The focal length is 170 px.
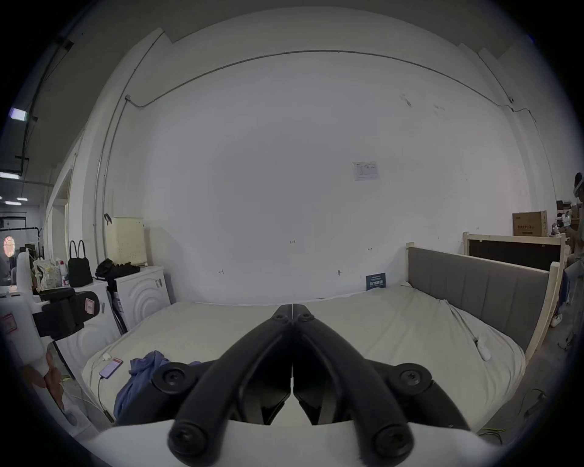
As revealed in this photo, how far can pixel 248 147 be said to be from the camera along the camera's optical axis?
1347 millimetres

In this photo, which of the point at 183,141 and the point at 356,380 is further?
the point at 183,141

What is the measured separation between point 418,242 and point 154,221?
2.575 metres

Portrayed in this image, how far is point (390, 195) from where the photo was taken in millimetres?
1264

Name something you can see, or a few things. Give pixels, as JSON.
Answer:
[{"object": "shirt", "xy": [138, 373]}, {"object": "grey headboard", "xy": [477, 285]}]

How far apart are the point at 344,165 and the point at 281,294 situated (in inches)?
45.68

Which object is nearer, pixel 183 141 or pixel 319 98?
pixel 319 98

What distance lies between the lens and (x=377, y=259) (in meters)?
1.280

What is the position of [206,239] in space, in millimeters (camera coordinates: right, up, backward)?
(-753, -49, -1392)

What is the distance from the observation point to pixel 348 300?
1140 mm

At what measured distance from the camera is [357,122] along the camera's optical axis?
4.152 feet

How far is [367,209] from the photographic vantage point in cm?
128.2

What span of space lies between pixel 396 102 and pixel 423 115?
338mm

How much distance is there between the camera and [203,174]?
1.387 meters

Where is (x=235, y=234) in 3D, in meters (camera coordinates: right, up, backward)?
(-0.464, -0.006, -1.368)

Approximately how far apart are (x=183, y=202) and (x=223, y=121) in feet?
2.872

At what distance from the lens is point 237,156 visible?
53.44 inches

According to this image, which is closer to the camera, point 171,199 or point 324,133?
point 324,133
